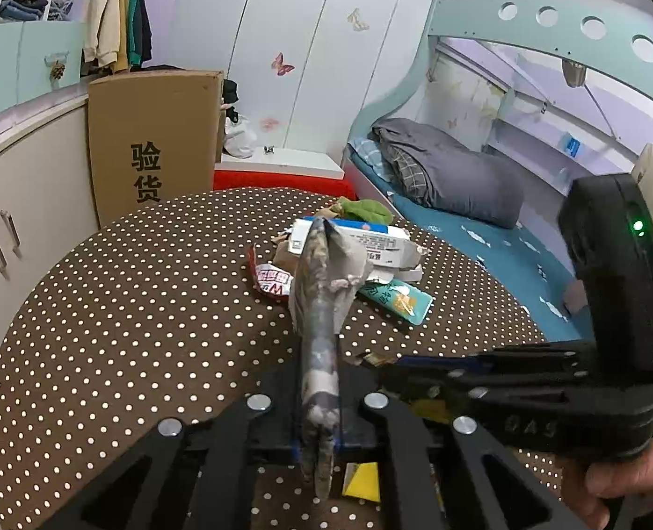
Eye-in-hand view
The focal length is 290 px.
Operator: How far are the counter seen at (124, 316) and the spot at pixel (256, 176) from each other?
a) 2.472 m
b) 9.869 m
c) 1.237 m
d) 4.939 m
Robot: c)
Operator: How much further from the camera does the bunk bed seen at (494, 247) appear to be than the counter seen at (124, 316)?
a) 0.315 m
b) 1.039 m
c) 0.469 m
d) 0.698 m
Robot: b)
Operator: Which one is deeper in the image, the spot at pixel (428, 190) or the tall cardboard box seen at (156, 143)?
a) the tall cardboard box seen at (156, 143)
b) the spot at pixel (428, 190)
Robot: b)
Operator: Tell me the distance from the viewpoint to the spot at pixel (172, 226).
a) 0.181 m
b) 0.273 m
c) 0.121 m
d) 0.410 m
Robot: b)
